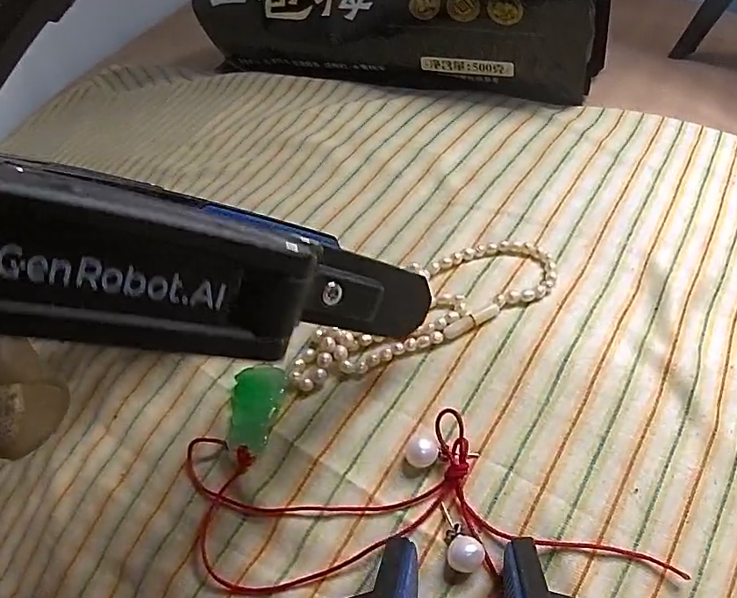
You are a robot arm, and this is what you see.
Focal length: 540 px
Query: Give the pixel coordinates of a loose pearl. Answer in JSON.
Result: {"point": [468, 556]}
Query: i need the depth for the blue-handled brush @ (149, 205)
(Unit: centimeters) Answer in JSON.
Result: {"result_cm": null}
